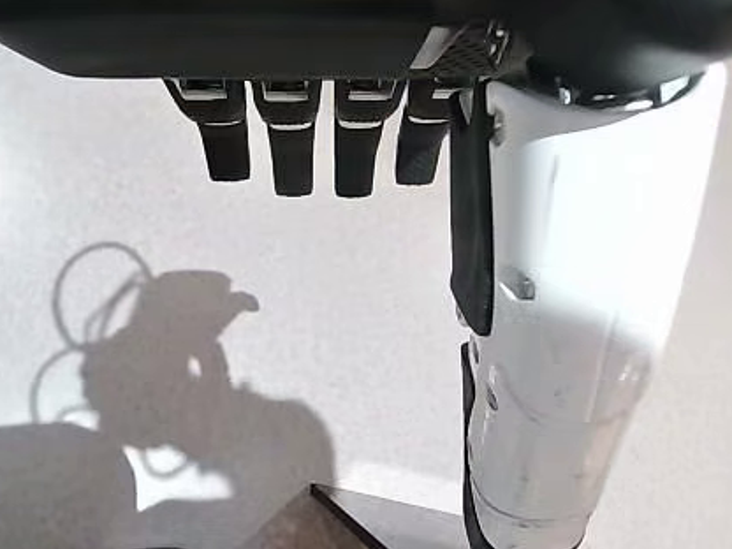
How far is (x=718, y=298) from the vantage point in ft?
2.883

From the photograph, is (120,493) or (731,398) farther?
(731,398)

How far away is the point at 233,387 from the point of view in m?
0.605

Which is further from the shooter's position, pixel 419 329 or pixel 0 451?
pixel 419 329

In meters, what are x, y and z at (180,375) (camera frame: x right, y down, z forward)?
(-0.192, 0.104, 0.588)

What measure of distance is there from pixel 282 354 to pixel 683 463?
543mm

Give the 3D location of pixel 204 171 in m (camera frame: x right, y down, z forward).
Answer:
(-0.191, -0.121, 0.656)

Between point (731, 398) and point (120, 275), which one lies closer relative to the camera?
point (120, 275)

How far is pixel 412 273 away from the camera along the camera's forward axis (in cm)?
72.2

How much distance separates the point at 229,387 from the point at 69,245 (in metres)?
0.224

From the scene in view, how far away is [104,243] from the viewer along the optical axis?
0.592 metres

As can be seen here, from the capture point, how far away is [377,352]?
0.678 metres

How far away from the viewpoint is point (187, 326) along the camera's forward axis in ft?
1.980

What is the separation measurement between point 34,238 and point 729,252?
95.9cm

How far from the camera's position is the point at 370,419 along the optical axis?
65.4 centimetres

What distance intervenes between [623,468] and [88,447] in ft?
2.031

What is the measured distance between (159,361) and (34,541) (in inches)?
7.21

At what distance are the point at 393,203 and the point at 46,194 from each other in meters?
0.405

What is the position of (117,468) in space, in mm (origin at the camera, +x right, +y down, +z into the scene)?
(-237, 184, 544)

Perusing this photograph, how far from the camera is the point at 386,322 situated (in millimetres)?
693

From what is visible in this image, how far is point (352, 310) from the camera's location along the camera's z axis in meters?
0.680
